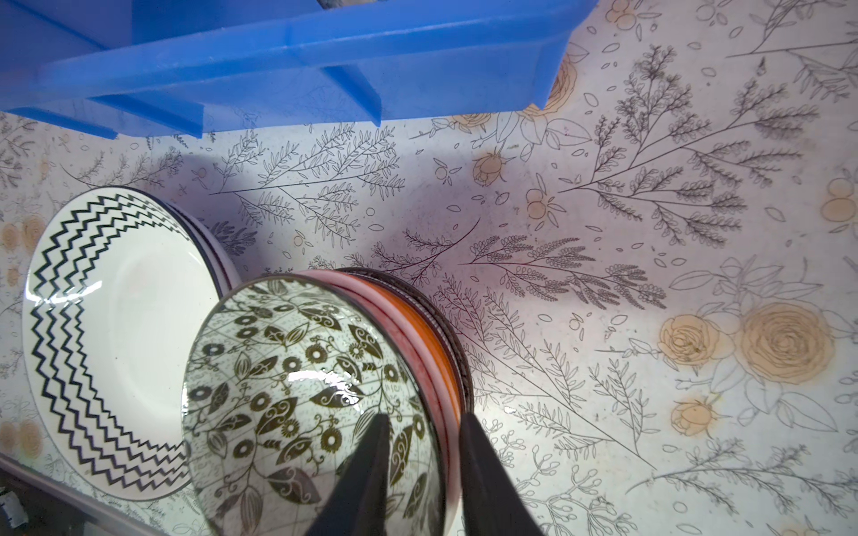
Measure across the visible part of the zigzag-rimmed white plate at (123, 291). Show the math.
Physical size ≈ 20.4 cm
Opposite edges: (89, 482), (140, 192)
Apparent size = √((140 - 89)² + (482 - 192)²) = 294 px
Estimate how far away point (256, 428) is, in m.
0.147
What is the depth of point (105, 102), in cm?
17.3
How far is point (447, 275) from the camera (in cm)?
19.9
